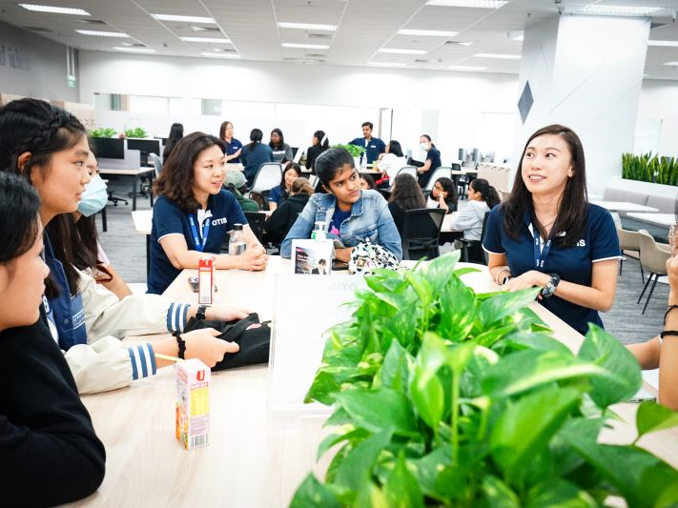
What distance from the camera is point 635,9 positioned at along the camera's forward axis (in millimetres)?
7421

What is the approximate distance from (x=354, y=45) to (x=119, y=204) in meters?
5.31

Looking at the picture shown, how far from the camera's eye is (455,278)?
982 millimetres

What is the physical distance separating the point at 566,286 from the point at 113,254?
18.1 feet

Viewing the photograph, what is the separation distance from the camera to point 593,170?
333 inches

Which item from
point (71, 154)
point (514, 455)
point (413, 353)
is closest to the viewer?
point (514, 455)

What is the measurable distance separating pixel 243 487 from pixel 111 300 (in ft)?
3.68

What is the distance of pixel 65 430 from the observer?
1.02 m

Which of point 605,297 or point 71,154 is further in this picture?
point 605,297

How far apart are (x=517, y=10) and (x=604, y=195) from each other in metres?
2.83

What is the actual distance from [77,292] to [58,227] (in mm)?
206

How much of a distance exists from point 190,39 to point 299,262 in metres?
10.7

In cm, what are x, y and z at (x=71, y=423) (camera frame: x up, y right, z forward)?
(-29, -46, 103)

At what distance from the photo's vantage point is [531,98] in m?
8.68

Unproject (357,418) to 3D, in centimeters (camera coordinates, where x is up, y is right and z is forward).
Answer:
(-17, 2, 61)

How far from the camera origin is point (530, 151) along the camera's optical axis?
232 cm

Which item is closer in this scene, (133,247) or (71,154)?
(71,154)

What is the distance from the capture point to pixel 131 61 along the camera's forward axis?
49.2ft

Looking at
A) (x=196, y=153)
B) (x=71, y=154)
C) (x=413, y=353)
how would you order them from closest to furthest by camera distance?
(x=413, y=353) < (x=71, y=154) < (x=196, y=153)

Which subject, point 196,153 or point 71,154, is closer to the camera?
point 71,154

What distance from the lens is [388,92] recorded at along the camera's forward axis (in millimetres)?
15552

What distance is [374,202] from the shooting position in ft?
10.1

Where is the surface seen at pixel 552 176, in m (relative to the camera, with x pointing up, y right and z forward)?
(0.29, 0.81, 2.27)
